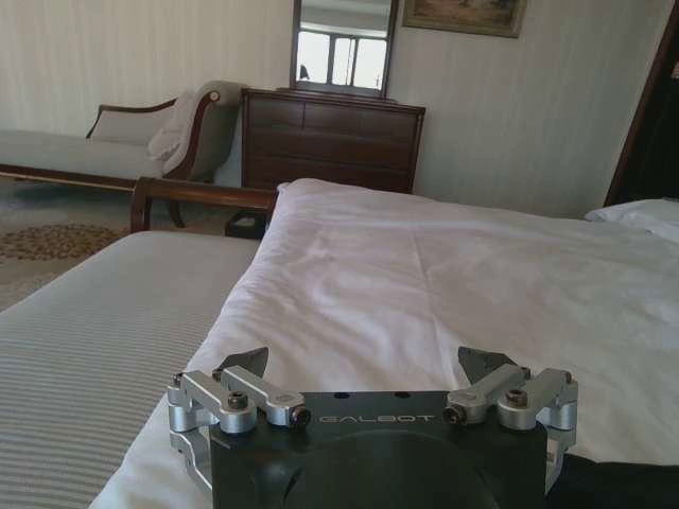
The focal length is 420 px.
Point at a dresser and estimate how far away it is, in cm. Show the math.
Position in the image: (326, 137)
Edges: (243, 138), (418, 143)
Span in the image = √((418 - 243)² + (143 - 138)²) = 175 px
Real span ≈ 110.8 cm
Distance from the camera = focal length · real span / span in the image = 420 · 110.8 / 175 = 265.9 cm
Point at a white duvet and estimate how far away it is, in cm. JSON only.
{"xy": [364, 291], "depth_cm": 64.3}
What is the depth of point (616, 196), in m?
3.029
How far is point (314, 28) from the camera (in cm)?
279.6
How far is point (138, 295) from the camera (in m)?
0.902
